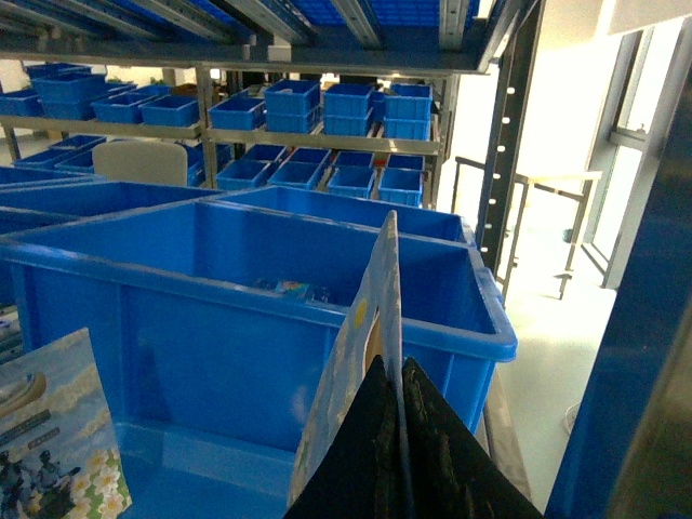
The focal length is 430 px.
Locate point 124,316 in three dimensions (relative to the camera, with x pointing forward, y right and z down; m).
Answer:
(0.377, -0.203, 0.044)

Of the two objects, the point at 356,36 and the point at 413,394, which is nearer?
the point at 413,394

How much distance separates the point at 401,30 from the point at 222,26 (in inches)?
13.48

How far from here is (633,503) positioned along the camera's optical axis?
173 millimetres

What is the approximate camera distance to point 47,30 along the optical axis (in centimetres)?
93.3

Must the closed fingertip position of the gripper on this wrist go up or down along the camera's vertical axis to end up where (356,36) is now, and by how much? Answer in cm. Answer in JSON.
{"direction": "up", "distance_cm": 42.5}

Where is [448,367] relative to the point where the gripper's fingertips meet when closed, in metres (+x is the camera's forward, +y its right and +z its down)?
(0.235, 0.061, 0.055)

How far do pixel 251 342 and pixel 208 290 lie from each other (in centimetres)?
5.6

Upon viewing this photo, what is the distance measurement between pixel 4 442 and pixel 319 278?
46.5 cm

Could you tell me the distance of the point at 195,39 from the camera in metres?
0.881

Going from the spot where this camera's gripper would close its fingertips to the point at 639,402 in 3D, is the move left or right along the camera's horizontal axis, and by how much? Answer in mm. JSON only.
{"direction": "right", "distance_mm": 95}

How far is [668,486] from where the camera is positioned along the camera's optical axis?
16.4 centimetres

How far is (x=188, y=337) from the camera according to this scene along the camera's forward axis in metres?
0.374

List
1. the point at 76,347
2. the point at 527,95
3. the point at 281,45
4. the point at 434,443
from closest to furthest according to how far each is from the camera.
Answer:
1. the point at 434,443
2. the point at 76,347
3. the point at 527,95
4. the point at 281,45

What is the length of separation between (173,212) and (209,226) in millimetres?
69

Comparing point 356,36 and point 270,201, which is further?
point 270,201

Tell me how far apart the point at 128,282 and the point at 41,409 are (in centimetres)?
11.2

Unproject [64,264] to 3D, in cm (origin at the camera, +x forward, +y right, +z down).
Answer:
(36.8, -25.0, -0.2)

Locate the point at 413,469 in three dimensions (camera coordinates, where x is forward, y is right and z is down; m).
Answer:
(0.076, 0.010, 0.036)

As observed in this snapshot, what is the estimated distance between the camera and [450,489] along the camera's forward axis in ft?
0.207

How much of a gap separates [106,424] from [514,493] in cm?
35.2

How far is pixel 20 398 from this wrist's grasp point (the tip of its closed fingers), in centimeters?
29.0

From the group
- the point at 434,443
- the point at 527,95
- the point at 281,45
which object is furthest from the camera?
the point at 281,45

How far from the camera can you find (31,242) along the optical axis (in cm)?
41.5

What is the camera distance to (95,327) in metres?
0.390

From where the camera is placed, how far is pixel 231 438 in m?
0.399

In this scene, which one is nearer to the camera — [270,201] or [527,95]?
[527,95]
